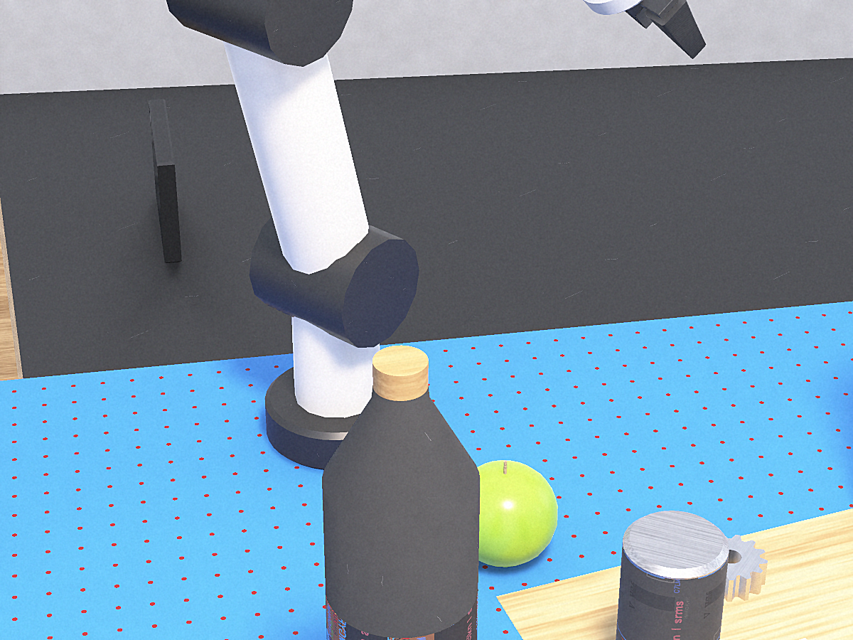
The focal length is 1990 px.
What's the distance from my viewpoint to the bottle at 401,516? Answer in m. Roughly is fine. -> Estimated at 1.1 metres.
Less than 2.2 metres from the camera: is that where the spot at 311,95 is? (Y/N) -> Y
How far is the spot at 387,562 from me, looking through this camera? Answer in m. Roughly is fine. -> Estimated at 1.1 metres.
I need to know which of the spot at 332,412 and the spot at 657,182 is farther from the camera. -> It would be the spot at 657,182.
